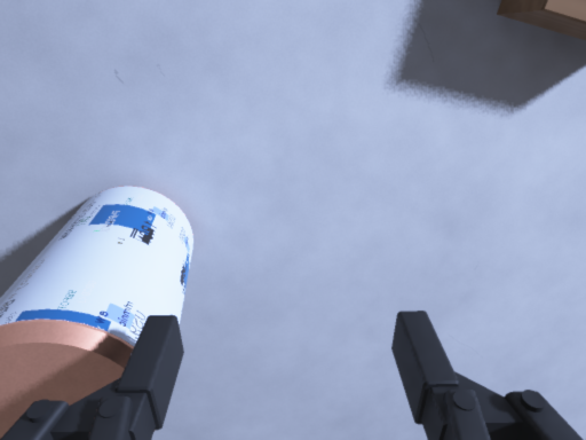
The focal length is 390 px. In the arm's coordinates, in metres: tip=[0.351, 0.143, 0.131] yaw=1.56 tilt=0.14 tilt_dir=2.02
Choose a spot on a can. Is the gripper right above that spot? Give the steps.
Can: at (90, 298)
Going straight down, the gripper lands at: (259, 186)
Offset right in the picture ≈ -0.060 m
Offset up in the picture ≈ 0.003 m
Picture right, in the arm's axes = (cos(yaw), sin(yaw)) = (cos(1.56), sin(1.56)) = (0.011, 1.000)
Picture up, in the arm's axes = (-sin(yaw), cos(yaw)) = (-1.000, 0.011)
Move = offset right × picture right + offset up × picture up = -0.060 × (0.011, 1.000) + 0.003 × (-1.000, 0.011) = (-0.004, -0.060) m
Goal = tip + move = (0.351, 0.143) + (-0.004, -0.060) = (0.347, 0.083) m
Length of the move = √((-0.004)² + (-0.060)²) = 0.060 m
Lined up (within 0.02 m)? 0.060 ≥ 0.02, so no
